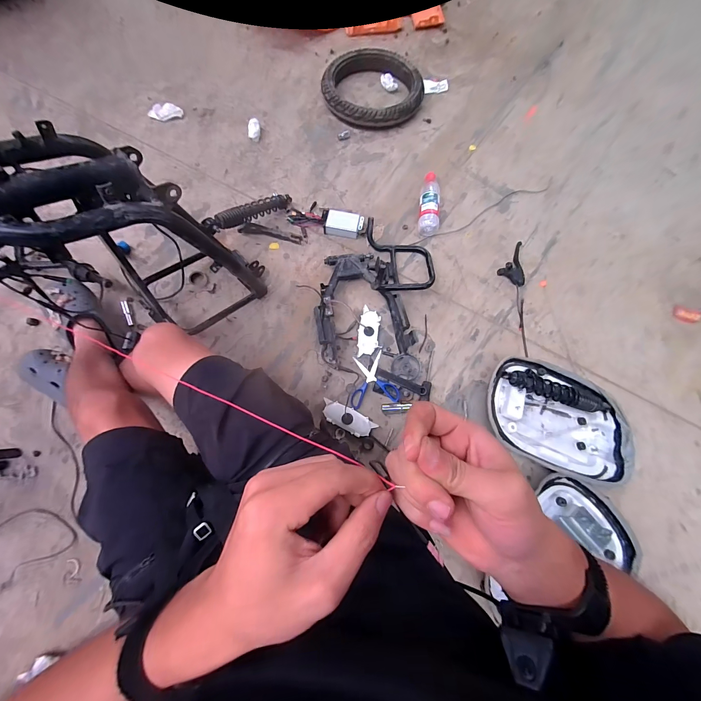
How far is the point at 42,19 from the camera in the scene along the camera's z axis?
124.6cm

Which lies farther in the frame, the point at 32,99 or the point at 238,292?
the point at 32,99

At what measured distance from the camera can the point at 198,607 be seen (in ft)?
0.572

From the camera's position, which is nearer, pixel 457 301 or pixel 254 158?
pixel 457 301

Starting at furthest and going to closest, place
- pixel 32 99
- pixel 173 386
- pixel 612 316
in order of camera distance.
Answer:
pixel 32 99, pixel 612 316, pixel 173 386

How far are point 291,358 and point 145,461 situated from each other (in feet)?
1.476

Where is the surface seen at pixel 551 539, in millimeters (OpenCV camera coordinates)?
(132, 124, 200)

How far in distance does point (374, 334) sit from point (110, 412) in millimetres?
589

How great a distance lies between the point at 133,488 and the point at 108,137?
4.072 feet

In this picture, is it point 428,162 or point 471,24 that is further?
point 471,24

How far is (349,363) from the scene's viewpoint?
83.0 cm

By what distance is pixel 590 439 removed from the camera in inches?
30.01

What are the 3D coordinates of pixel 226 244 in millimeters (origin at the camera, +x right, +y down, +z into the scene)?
(-372, -318, 920)

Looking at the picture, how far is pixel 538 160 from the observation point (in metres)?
1.032

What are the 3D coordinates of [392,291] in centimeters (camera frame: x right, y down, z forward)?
(12.2, -16.9, 87.9)

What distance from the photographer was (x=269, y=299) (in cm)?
88.3

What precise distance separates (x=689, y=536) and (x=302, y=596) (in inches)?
40.27

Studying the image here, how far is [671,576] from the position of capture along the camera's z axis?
68.0cm

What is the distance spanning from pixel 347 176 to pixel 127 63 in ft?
3.293

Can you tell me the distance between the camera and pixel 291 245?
36.84 inches

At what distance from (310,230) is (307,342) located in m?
0.363

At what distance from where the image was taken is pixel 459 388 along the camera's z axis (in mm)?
821

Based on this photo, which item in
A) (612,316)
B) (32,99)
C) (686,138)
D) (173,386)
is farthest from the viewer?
(32,99)
